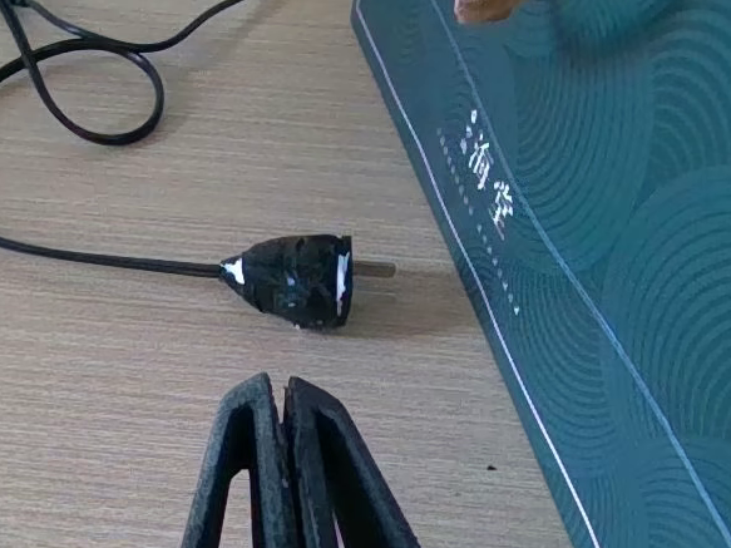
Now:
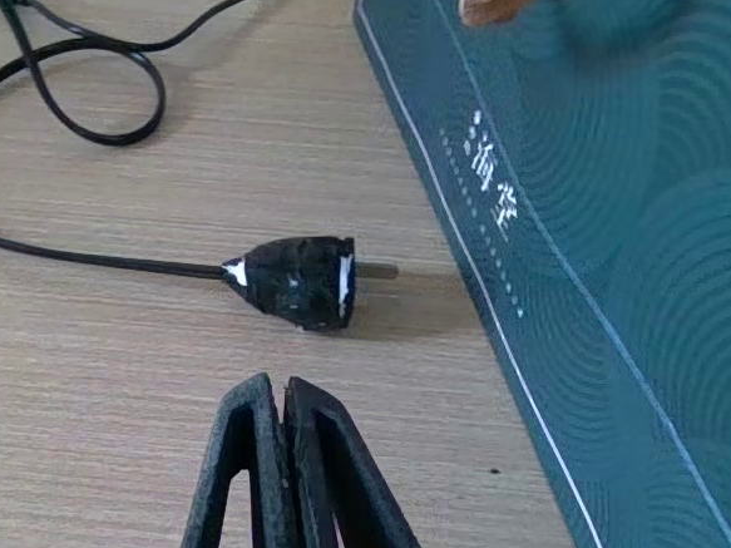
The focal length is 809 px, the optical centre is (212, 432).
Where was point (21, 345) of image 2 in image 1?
[21, 343]
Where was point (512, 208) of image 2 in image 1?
[508, 206]
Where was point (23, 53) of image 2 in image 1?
[21, 53]
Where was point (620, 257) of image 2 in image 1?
[615, 254]
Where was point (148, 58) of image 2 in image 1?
[146, 58]
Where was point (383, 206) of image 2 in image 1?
[380, 204]
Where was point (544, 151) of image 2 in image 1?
[540, 149]
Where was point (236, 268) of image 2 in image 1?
[234, 267]
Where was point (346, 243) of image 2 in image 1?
[344, 242]
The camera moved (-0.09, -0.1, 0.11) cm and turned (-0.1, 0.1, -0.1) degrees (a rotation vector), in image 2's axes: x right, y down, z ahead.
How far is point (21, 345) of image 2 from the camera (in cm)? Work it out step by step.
Same point in image 1: (21, 343)
Lens distortion: small
Without the rotation = (21, 343) rotated by (0.1, -0.1, 0.1) degrees = (20, 341)
Shift in y = 341 − 345 = -4 px, too small to triangulate
Estimated depth ≈ 26.6 cm
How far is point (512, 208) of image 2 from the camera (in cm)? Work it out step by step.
Same point in image 1: (508, 206)
Lens distortion: small
Without the rotation = (508, 206) rotated by (0.1, -0.1, 0.1) degrees = (507, 205)
Shift in x = 507 − 512 = -5 px, too small to triangulate
Estimated depth ≈ 23.9 cm
